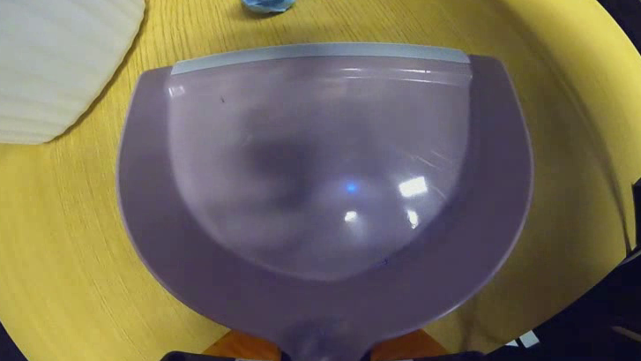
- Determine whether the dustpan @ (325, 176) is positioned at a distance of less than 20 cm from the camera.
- yep
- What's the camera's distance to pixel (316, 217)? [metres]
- 0.144 m
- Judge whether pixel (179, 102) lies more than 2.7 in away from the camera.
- yep
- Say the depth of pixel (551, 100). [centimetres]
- 16.4 cm
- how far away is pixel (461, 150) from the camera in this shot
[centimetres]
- 14.5 cm
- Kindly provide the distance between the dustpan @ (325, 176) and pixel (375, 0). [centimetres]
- 15.9 cm
